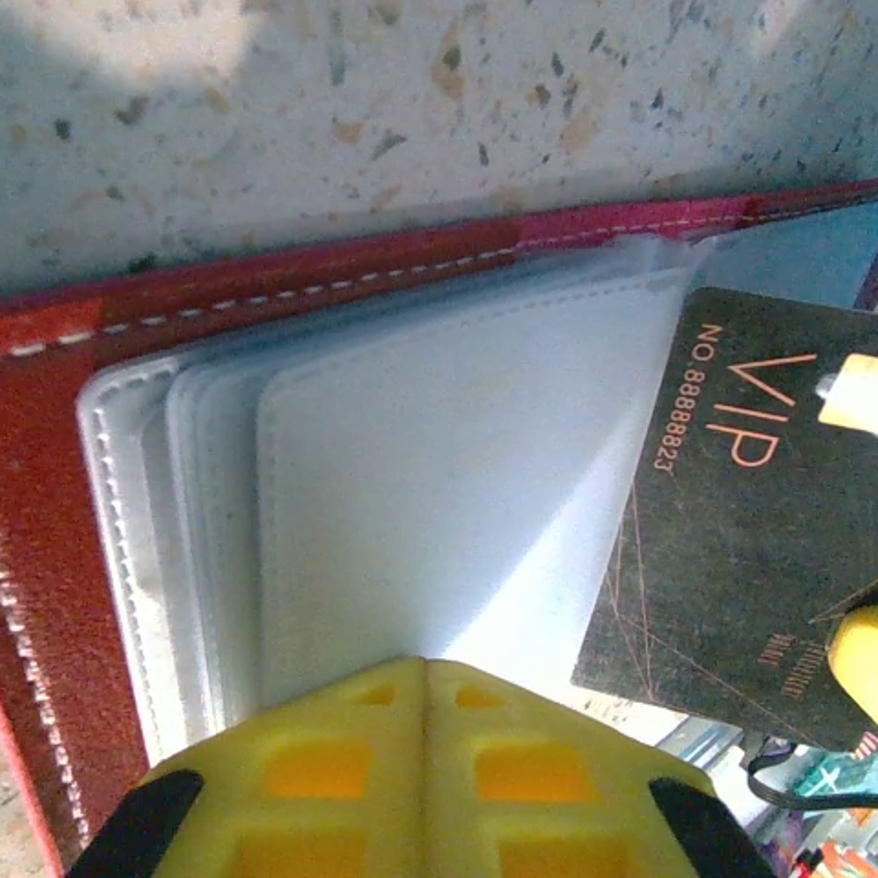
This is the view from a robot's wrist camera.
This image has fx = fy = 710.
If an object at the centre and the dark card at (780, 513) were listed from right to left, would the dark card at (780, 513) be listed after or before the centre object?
before
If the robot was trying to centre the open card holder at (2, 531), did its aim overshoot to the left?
no
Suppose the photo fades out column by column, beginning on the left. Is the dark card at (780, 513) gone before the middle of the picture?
no
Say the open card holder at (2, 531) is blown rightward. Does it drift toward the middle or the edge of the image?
the middle
